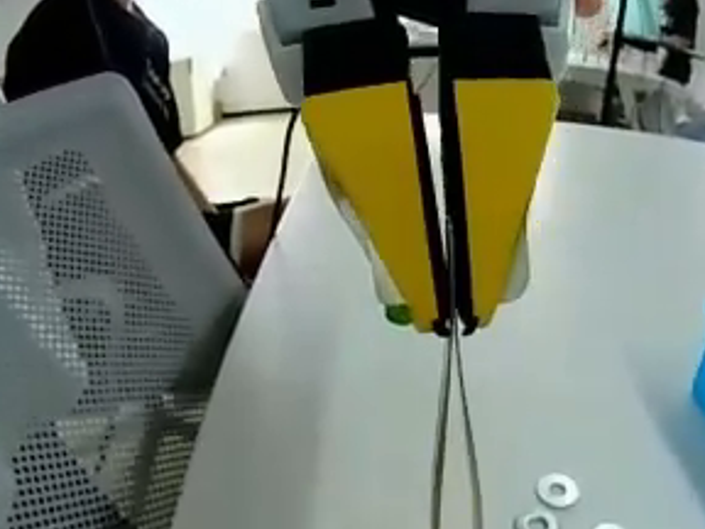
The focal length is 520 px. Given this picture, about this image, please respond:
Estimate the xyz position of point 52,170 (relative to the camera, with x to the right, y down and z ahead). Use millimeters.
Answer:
(-157, -54, 233)

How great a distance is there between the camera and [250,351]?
265 mm

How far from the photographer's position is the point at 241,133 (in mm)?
3977

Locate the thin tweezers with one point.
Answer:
(439, 459)

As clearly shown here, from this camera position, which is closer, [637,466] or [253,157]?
[637,466]

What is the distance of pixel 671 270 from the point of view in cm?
32.0

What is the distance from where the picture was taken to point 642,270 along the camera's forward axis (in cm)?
32.0

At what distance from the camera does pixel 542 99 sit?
0.091 metres

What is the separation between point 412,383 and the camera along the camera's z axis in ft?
0.764

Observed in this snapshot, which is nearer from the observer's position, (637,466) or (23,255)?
(637,466)

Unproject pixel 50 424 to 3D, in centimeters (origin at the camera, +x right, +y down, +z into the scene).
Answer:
(-13.2, 6.0, 18.6)

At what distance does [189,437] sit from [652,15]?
205.1 cm

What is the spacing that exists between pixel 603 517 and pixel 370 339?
0.482 feet

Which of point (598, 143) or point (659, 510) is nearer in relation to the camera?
point (659, 510)

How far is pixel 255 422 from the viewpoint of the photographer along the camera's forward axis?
0.217 m

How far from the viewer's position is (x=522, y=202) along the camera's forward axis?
0.279 feet

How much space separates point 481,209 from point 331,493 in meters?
0.136

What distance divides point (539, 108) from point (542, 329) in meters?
0.198
